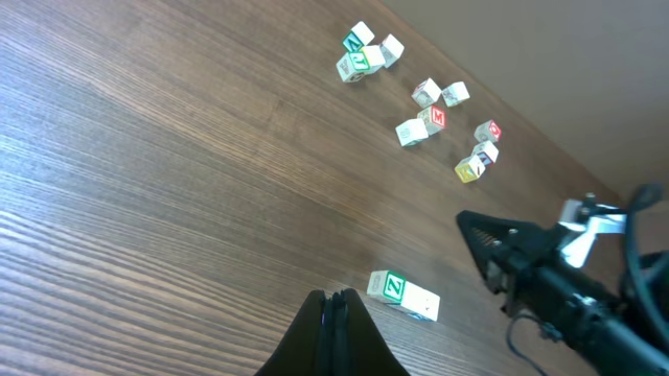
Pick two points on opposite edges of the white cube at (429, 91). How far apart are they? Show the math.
Actual size ≈ 3.9 cm
Edge pixels: (418, 103), (436, 84)
Apparent size = √((436 − 418)² + (103 − 84)²) = 26 px
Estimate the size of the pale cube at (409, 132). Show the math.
Actual size ≈ 3.8 cm
Edge pixels: (399, 136), (424, 127)
Apparent size = √((424 − 399)² + (136 − 127)²) = 27 px
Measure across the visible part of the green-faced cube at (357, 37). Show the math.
Actual size ≈ 4.3 cm
Edge pixels: (346, 49), (368, 27)
Apparent size = √((368 − 346)² + (49 − 27)²) = 31 px
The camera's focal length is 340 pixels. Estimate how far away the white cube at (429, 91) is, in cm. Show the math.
Depth = focal length × actual size / apparent size = 340 × 3.9 / 26 = 51.0 cm
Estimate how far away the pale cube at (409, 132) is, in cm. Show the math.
Depth = focal length × actual size / apparent size = 340 × 3.8 / 27 = 47.9 cm
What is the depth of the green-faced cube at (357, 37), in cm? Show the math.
Depth = focal length × actual size / apparent size = 340 × 4.3 / 31 = 47.2 cm
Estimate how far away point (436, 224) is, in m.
0.49
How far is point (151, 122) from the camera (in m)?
0.33
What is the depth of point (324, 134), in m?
0.43
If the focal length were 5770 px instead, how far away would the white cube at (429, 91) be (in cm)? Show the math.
Depth = focal length × actual size / apparent size = 5770 × 3.9 / 26 = 865.5 cm
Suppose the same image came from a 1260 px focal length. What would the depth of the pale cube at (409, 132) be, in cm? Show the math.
Depth = focal length × actual size / apparent size = 1260 × 3.8 / 27 = 177.3 cm
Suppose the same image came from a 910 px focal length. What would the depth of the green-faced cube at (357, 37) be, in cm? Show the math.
Depth = focal length × actual size / apparent size = 910 × 4.3 / 31 = 126.2 cm
